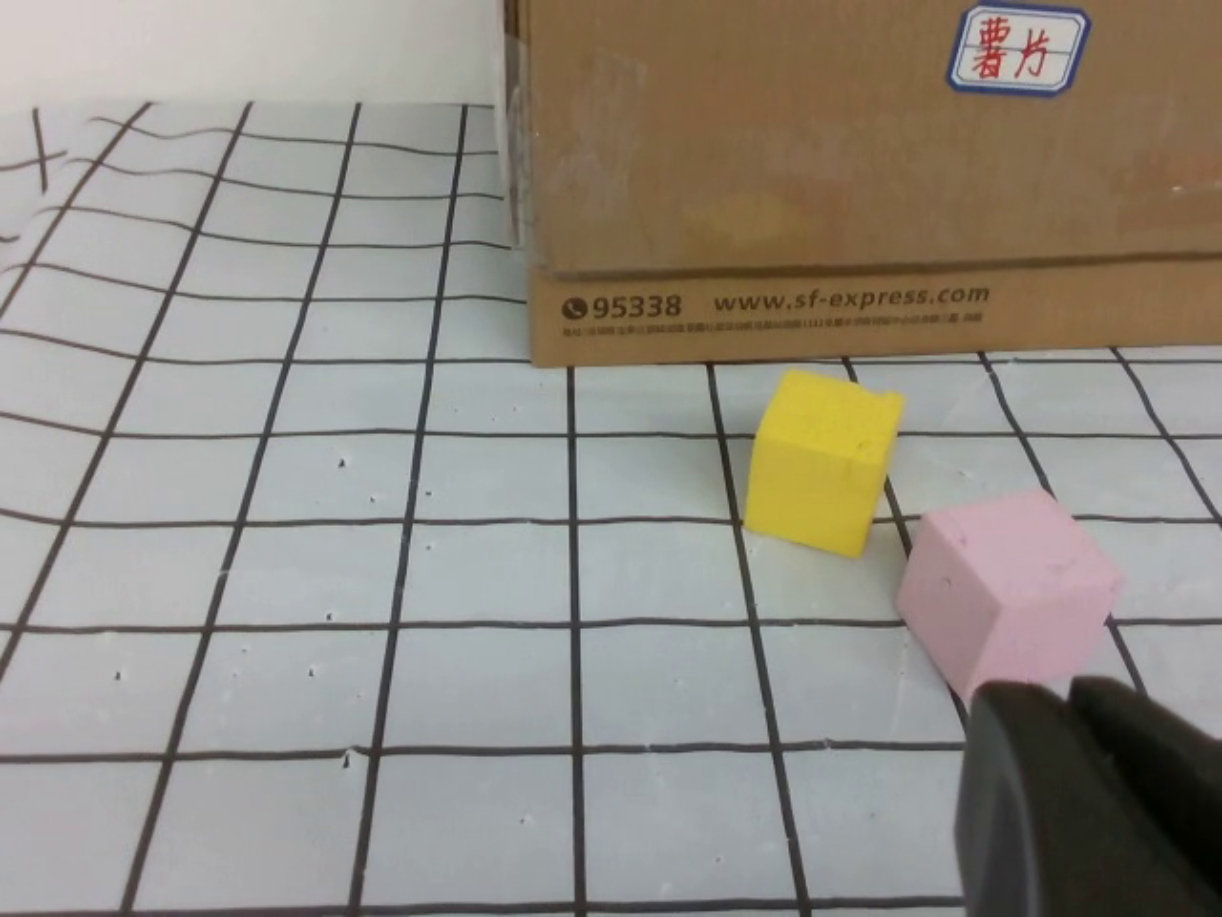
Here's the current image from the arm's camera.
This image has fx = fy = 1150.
Measured point to point, the yellow cube located at 821,461 and the pink cube located at 1003,591 are 5.9 centimetres apart.
Side to side, the width of the yellow cube located at 821,461 is about 3.6 centimetres.
